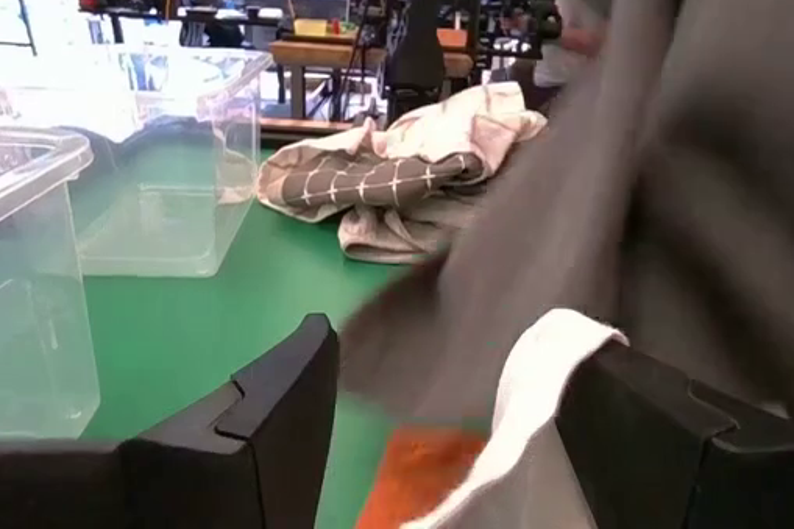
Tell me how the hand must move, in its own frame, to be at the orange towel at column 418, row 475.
right 0.1 in, down 5.4 in and forward 4.1 in

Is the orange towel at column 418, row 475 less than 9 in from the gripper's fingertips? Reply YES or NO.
YES

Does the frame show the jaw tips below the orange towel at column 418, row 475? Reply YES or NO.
NO

